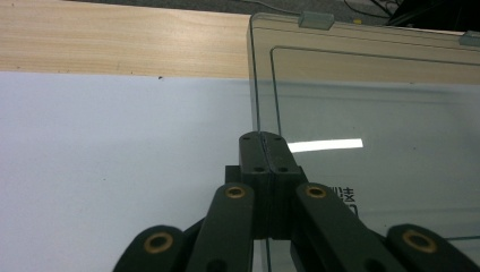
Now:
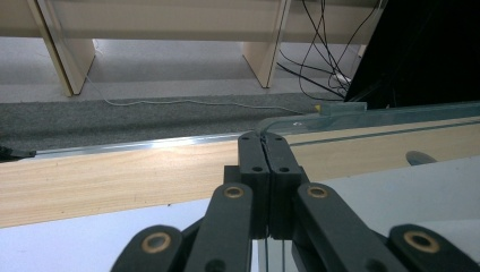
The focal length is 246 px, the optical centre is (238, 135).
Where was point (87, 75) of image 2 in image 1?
out of view
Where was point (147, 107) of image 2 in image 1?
out of view
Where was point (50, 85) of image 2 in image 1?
out of view
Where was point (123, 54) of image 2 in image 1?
out of view
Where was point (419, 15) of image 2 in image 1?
out of view
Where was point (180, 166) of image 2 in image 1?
[183, 35]
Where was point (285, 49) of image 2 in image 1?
out of view
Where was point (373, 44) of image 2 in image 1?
out of view
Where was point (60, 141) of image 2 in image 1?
hidden
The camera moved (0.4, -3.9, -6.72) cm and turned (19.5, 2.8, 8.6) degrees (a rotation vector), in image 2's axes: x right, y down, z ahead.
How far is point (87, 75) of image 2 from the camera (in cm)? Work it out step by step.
In image 1: out of view, so can't triangulate
Estimated depth ≈ 155.2 cm
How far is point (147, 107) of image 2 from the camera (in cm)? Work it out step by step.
In image 1: out of view, so can't triangulate
Estimated depth ≈ 138.8 cm
